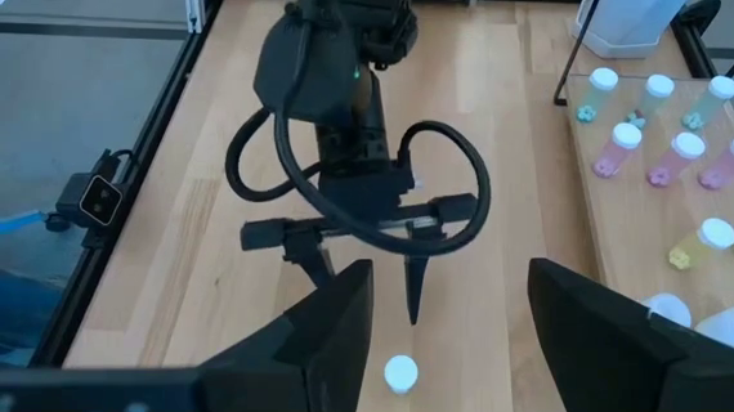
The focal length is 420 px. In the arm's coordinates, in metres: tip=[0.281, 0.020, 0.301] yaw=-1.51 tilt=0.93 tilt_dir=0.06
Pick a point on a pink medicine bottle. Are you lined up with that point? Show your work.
Pink medicine bottle: pixel (625, 138)
Going straight down, the gripper lands at: (422, 410)
Error right in the image ~ 0.195 m
Error up in the image ~ 0.224 m
Image right, in the arm's axes = (cos(yaw), sin(yaw)) = (cos(-1.51), sin(-1.51)) = (0.061, -0.998)
Image up, in the arm's axes = (-sin(yaw), cos(yaw)) = (0.998, 0.061)
Move = error right * image right + error up * image up = 0.195 * (0.061, -0.998) + 0.224 * (0.998, 0.061) = (0.235, -0.181) m
New position = tip + move = (0.281, 0.020) + (0.235, -0.181) = (0.516, -0.161) m
Length of the move = sqrt(0.235**2 + (-0.181)**2) = 0.297 m
Lined up (within 0.02 m)? 0.297 >= 0.02, so no
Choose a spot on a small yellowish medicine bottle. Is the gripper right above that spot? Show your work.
Small yellowish medicine bottle: pixel (711, 240)
Going straight down, the gripper lands at: (422, 410)
Error right in the image ~ 0.238 m
Error up in the image ~ 0.116 m
Image right, in the arm's axes = (cos(yaw), sin(yaw)) = (cos(-1.51), sin(-1.51)) = (0.061, -0.998)
Image up, in the arm's axes = (-sin(yaw), cos(yaw)) = (0.998, 0.061)
Move = error right * image right + error up * image up = 0.238 * (0.061, -0.998) + 0.116 * (0.998, 0.061) = (0.130, -0.230) m
New position = tip + move = (0.281, 0.020) + (0.130, -0.230) = (0.411, -0.210) m
Length of the move = sqrt(0.130**2 + (-0.230)**2) = 0.264 m
Lined up (within 0.02 m)? 0.264 >= 0.02, so no
